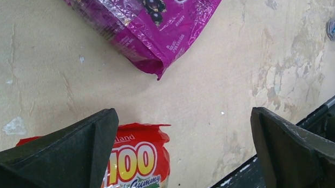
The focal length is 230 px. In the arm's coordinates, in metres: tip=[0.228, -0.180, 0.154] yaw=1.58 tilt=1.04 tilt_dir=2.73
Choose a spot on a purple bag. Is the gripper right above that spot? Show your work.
Purple bag: pixel (131, 1)
Spot straight below the gripper: (117, 102)
Gap right in the image ≈ -0.007 m (as if seen from straight overhead; perspective puts the point's pixel right of the landing spot)
Gap up in the image ≈ 0.097 m
Image right, in the arm's axes = (cos(yaw), sin(yaw)) = (cos(1.58), sin(1.58)) = (-0.009, 1.000)
Image up, in the arm's axes = (-sin(yaw), cos(yaw)) = (-1.000, -0.009)
Move = gap right × image right + gap up × image up = -0.007 × (-0.009, 1.000) + 0.097 × (-1.000, -0.009) = (-0.097, -0.008) m
Goal = tip + move = (0.228, -0.180) + (-0.097, -0.008) = (0.131, -0.188) m
Distance to move = √((-0.097)² + (-0.008)²) = 0.097 m
Lined up (within 0.02 m)? 0.097 ≥ 0.02, so no
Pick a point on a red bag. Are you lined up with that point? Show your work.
Red bag: pixel (134, 163)
Spot straight below the gripper: (117, 102)
Gap right in the image ≈ -0.005 m (as if seen from straight overhead; perspective puts the point's pixel right of the landing spot)
Gap up in the image ≈ -0.049 m
Image right, in the arm's axes = (cos(yaw), sin(yaw)) = (cos(1.58), sin(1.58)) = (-0.009, 1.000)
Image up, in the arm's axes = (-sin(yaw), cos(yaw)) = (-1.000, -0.009)
Move = gap right × image right + gap up × image up = -0.005 × (-0.009, 1.000) + (-0.049) × (-1.000, -0.009) = (0.049, -0.005) m
Goal = tip + move = (0.228, -0.180) + (0.049, -0.005) = (0.277, -0.185) m
Distance to move = √(0.049² + (-0.005)²) = 0.049 m
Lined up (within 0.02 m)? 0.049 ≥ 0.02, so no
